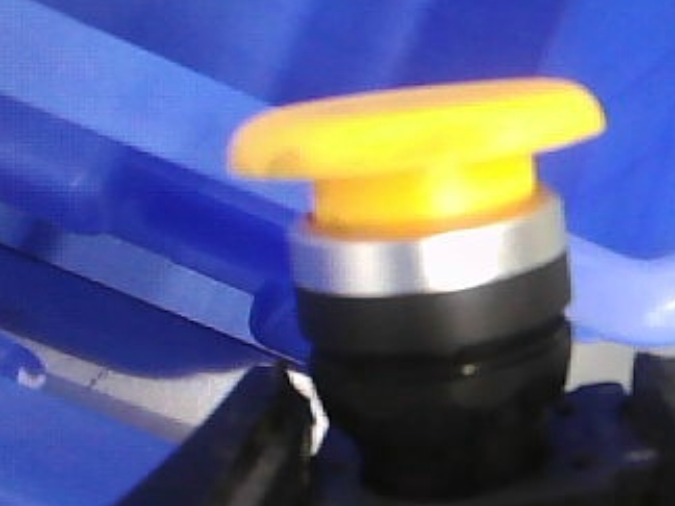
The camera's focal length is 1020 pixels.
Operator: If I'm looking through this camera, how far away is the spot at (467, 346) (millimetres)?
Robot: It's roughly 99 millimetres from the lens.
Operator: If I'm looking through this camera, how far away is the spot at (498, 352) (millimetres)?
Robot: It's roughly 101 millimetres from the lens.
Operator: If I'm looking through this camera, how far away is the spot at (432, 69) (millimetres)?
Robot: It's roughly 348 millimetres from the lens.
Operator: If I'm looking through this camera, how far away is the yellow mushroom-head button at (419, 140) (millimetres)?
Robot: It's roughly 92 millimetres from the lens.
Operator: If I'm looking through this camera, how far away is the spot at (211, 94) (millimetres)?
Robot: It's roughly 163 millimetres from the lens.
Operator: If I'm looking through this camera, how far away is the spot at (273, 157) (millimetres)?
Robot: It's roughly 96 millimetres from the lens.
